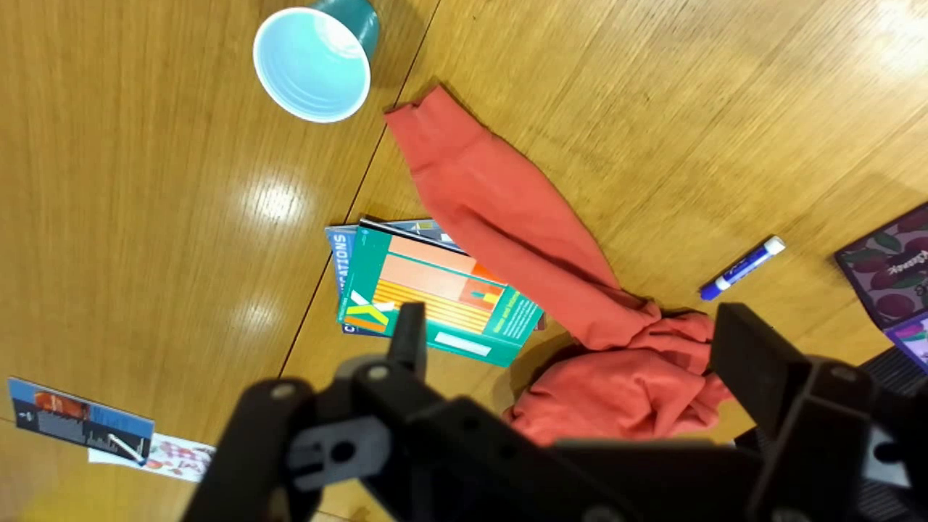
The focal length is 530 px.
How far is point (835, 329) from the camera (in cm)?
75.1
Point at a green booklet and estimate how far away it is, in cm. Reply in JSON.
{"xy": [436, 298], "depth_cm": 75.1}
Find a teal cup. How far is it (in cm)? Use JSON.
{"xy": [316, 64], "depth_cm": 47.8}
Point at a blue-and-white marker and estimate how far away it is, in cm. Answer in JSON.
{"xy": [743, 269], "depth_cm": 68.1}
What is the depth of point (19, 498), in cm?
142.4
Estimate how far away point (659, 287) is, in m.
0.73
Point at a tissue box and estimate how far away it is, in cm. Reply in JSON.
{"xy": [895, 269], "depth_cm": 59.5}
